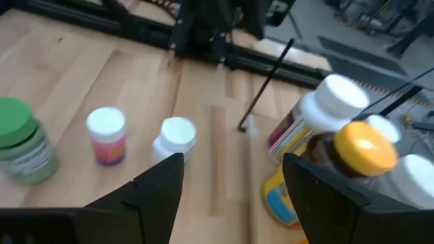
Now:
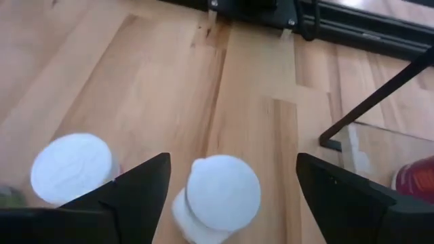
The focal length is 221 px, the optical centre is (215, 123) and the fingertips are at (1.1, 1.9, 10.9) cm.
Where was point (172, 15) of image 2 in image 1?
[144, 52]
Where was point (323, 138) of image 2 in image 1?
[239, 126]
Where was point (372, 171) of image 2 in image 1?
[259, 137]
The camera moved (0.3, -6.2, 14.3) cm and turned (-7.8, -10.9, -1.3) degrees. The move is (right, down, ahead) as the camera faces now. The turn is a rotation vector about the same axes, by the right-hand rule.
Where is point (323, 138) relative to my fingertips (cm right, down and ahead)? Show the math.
Match in image 1: (239, 126)
Lens distortion: small
Without the rotation = (239, 126) rotated by (7.8, 10.9, 1.3) degrees = (284, 96)
Parallax in y = 96 − 138 = -42 px
Pixels from centre = 96 − 123 = -27 px
Depth = (focal length × move down − pixels from centre × move ahead) / parallax = (221 × (-6.2) − (-27) × 14.3) / (-42) = (-1370.2 − (-386.1)) / (-42) = -984.1 / (-42) = 23.4 cm
Right of the camera ≈ 11.6 cm
Down from the camera ≈ 1.6 cm
Offset = (right, down, depth) − fingertips = (11.6, 1.6, 23.4) − (1.1, 1.9, 10.9) = (10.5, -0.3, 12.5) cm
Between the fingers? no
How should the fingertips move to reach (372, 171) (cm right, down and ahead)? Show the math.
Match in image 1: (259, 137)
Lens distortion: small
Without the rotation = (259, 137) rotated by (7.8, 10.9, 1.3) degrees = (305, 108)
Parallax in x = 305 − 372 = -67 px
Pixels from centre = 305 − 215 = 90 px
Depth = (focal length × move right − pixels from centre × move ahead) / parallax = (221 × 0.3 − 90 × 14.3) / (-67) = (66.3 − 1287) / (-67) = -1220.7 / (-67) = 18.2 cm
Right of the camera ≈ 13.1 cm
Down from the camera ≈ 4.0 cm
Offset = (right, down, depth) − fingertips = (13.1, 4.0, 18.2) − (1.1, 1.9, 10.9) = (12.0, 2.1, 7.3) cm
Between the fingers? no
